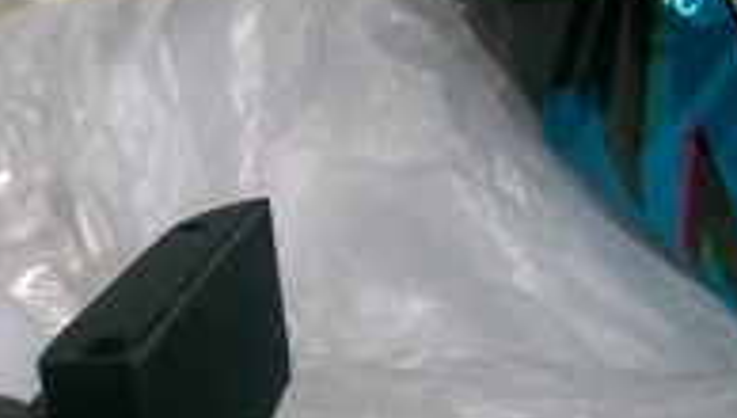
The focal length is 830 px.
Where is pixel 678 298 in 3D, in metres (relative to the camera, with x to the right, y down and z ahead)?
(0.073, 0.021, 0.187)

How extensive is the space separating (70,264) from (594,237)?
128 millimetres

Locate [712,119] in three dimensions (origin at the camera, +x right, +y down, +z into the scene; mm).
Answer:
(73, -19, 169)

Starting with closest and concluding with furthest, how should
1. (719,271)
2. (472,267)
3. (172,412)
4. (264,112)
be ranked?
(172,412), (719,271), (472,267), (264,112)

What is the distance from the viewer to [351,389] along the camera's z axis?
181 millimetres

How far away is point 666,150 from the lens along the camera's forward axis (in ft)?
0.581

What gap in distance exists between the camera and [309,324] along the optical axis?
0.638ft

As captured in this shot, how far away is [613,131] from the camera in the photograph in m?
0.189

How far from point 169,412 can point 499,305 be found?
0.405ft

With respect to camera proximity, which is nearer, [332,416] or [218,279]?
[218,279]

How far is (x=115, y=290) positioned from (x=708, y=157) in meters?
0.129

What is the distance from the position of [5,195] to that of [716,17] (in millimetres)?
181

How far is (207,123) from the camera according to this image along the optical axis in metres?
0.242

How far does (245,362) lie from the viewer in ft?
0.326

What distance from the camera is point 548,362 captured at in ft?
0.595

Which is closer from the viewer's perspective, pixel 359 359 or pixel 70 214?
pixel 359 359

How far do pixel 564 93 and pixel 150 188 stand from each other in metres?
0.110

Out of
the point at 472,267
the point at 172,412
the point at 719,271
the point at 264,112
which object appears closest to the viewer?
the point at 172,412

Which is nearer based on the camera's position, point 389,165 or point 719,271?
point 719,271

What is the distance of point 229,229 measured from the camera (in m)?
0.101

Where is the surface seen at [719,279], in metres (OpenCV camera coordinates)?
(0.076, 0.015, 0.170)

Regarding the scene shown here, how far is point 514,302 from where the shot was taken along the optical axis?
19.3 cm

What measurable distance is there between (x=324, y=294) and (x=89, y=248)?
61mm
